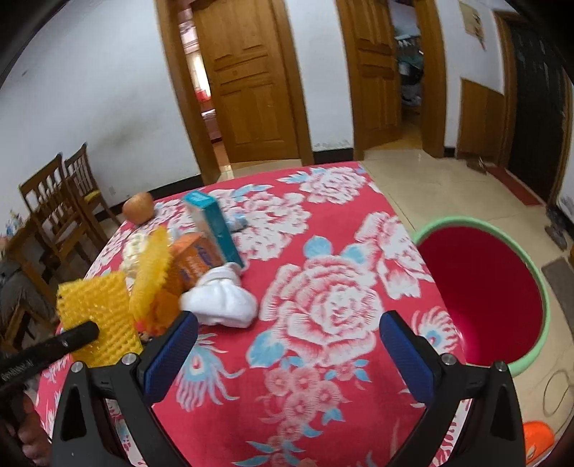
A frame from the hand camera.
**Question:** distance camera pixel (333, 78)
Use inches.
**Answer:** 49.3

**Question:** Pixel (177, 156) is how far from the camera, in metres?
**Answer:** 1.626

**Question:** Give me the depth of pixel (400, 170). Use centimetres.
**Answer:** 153.3

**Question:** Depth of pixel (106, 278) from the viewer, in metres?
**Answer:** 0.142

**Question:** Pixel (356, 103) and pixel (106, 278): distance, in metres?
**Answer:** 1.862

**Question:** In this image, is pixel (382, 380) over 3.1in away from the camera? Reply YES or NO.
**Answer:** YES

